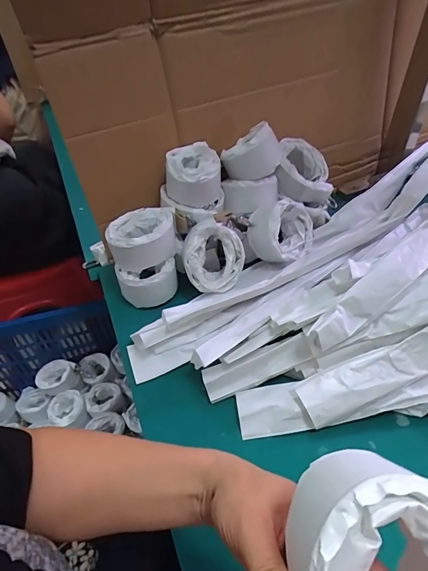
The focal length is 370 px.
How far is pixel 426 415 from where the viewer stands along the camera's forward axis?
1.347 feet

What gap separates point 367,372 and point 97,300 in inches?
32.95

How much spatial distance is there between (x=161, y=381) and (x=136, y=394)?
3.4cm

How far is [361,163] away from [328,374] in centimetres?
51.0

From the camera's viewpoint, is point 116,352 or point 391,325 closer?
point 391,325

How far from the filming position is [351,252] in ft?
1.799

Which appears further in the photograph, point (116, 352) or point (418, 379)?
point (116, 352)

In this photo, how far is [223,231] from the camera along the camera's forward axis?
0.507m

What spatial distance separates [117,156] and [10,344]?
696 millimetres

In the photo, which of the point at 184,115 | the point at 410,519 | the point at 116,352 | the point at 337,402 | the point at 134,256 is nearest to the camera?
the point at 410,519

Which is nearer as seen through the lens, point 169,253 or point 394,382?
point 394,382

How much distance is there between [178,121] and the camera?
1.861 feet

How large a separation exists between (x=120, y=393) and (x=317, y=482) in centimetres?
91.2

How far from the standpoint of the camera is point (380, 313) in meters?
0.418

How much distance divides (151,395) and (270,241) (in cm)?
26.2

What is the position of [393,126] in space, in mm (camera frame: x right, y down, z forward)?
(345, -306, 703)

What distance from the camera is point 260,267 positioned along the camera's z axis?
1.911ft

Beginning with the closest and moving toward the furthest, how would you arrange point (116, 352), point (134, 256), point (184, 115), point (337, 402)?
point (337, 402), point (134, 256), point (184, 115), point (116, 352)

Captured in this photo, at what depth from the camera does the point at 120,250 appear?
50.3cm

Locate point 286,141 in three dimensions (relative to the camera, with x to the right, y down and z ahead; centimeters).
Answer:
(12.4, -24.5, 62.5)

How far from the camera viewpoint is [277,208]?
0.521 m

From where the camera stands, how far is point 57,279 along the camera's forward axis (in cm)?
101.7

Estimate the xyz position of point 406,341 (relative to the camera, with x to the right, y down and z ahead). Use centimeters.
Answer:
(21.8, 6.4, 41.4)
